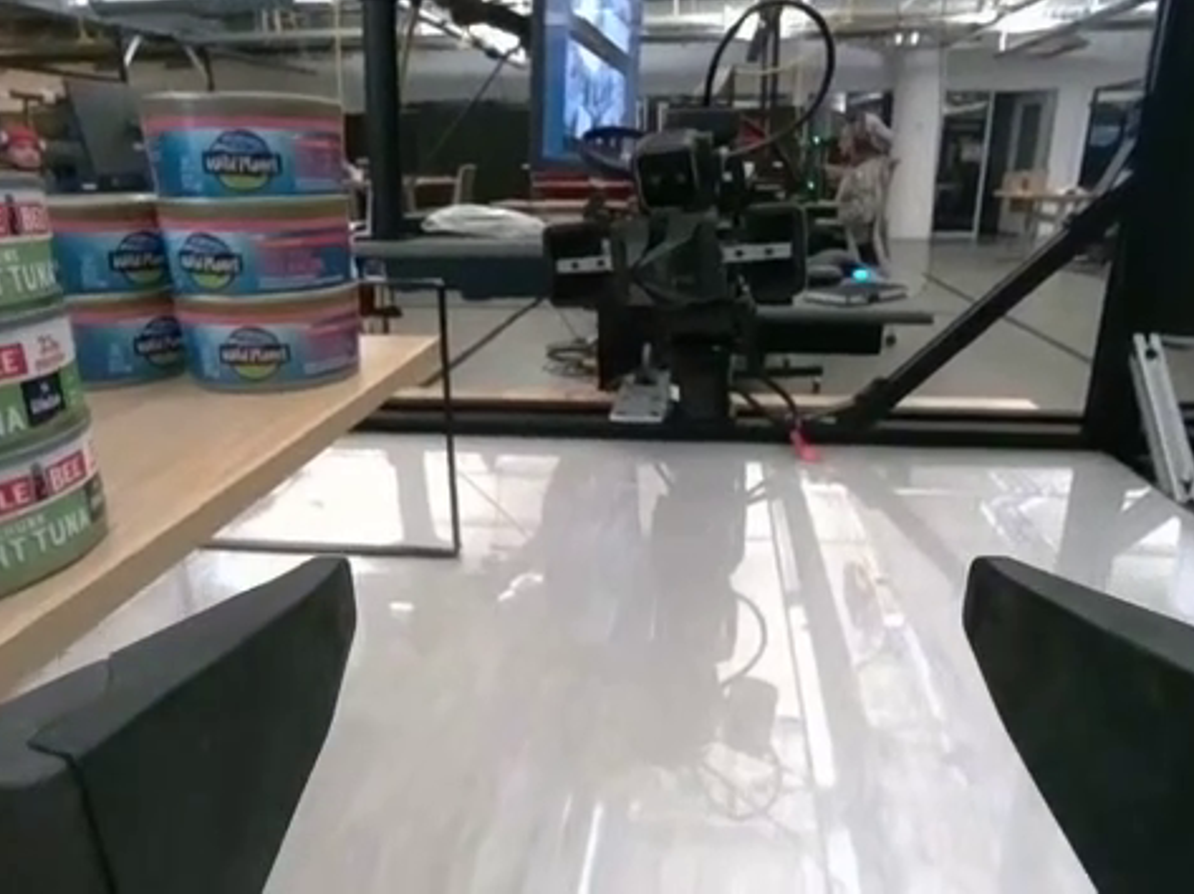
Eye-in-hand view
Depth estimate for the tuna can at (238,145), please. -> It's about 331 millimetres away.
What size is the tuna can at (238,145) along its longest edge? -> Roughly 78 millimetres at its longest.
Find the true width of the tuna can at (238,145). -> Just about 40 millimetres.
